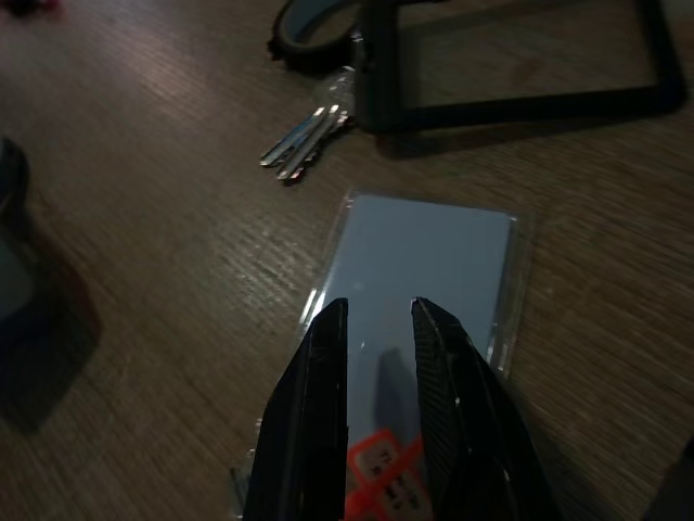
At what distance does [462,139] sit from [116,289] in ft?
0.48

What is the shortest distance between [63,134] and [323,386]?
9.08 inches

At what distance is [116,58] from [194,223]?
0.14m

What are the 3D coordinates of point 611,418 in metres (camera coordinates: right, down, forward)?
(0.066, 0.040, 0.113)

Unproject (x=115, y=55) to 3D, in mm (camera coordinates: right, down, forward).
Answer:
(-135, -117, 244)

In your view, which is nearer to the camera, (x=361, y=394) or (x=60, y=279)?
(x=361, y=394)

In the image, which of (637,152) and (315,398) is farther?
(637,152)

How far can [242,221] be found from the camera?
17.1cm

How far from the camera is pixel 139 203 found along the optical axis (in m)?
0.19

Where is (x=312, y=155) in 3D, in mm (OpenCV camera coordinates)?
(-16, -42, 173)

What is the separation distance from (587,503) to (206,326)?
12.6cm

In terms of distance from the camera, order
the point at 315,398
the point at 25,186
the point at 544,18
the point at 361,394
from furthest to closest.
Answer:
the point at 25,186 > the point at 544,18 > the point at 361,394 > the point at 315,398

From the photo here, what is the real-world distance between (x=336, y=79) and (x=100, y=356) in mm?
145

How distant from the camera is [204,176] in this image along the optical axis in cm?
18.7

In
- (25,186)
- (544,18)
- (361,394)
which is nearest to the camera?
(361,394)

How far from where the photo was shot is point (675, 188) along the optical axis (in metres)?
0.13

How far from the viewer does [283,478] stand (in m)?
0.07

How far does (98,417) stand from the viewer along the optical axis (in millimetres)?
153

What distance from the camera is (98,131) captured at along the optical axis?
0.22 m

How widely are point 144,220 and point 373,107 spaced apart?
108 millimetres

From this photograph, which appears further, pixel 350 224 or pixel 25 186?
pixel 25 186

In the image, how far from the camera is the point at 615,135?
14.2cm

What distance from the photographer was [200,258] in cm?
16.9
